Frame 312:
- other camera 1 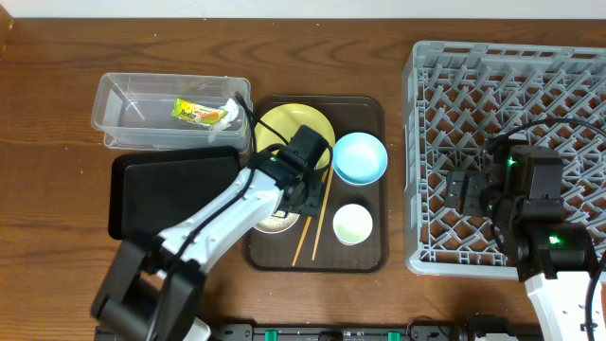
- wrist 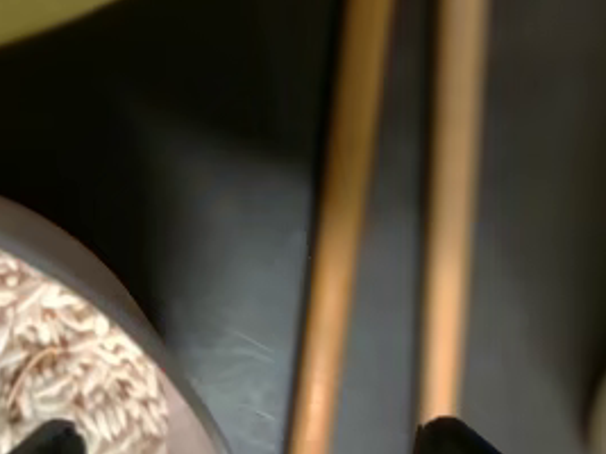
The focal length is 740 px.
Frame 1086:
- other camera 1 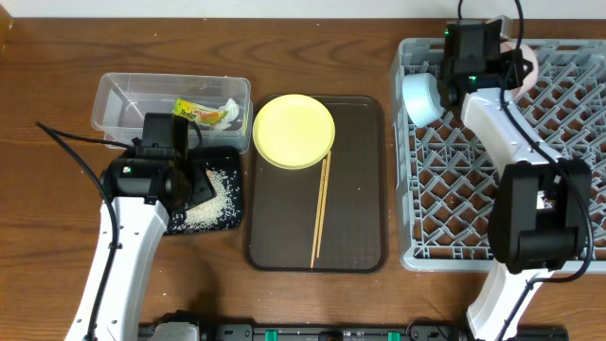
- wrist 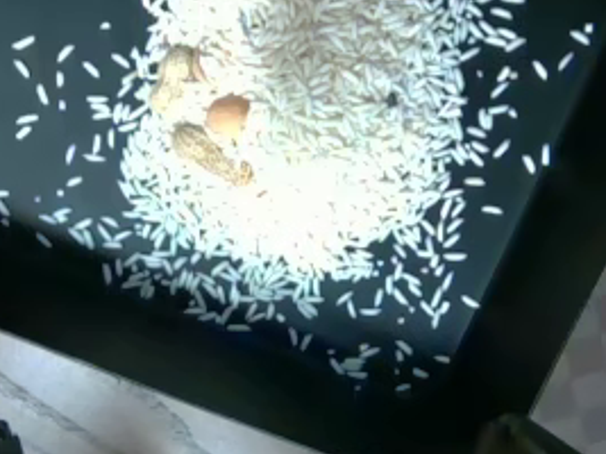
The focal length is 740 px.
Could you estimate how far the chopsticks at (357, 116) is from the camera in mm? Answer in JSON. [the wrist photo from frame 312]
{"value_mm": 130}
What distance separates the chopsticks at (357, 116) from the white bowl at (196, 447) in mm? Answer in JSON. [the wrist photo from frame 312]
{"value_mm": 66}
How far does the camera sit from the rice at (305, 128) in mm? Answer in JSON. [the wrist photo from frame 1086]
{"value_mm": 223}
